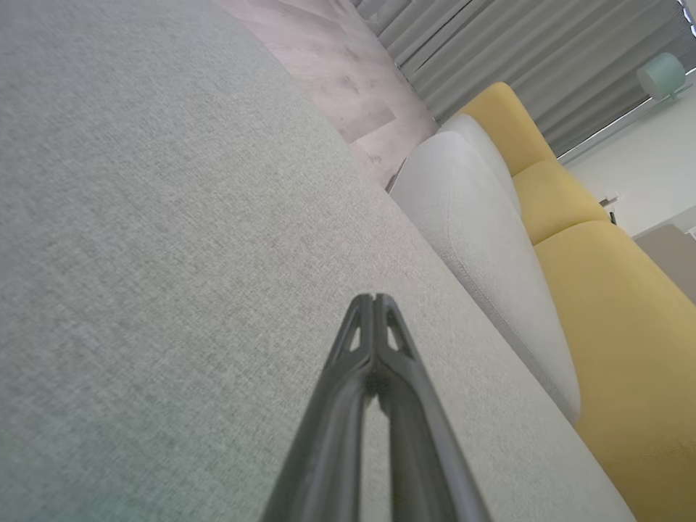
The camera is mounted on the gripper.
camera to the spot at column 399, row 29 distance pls ~324.2 centimeters.
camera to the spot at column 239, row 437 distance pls ~13.2 centimeters.
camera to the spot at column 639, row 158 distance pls ~221.9 centimeters.
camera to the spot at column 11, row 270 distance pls ~11.2 centimeters.
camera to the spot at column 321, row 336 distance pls ~18.5 centimeters.
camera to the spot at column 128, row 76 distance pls ~19.4 centimeters.
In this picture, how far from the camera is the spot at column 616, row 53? ~282.0 centimeters.
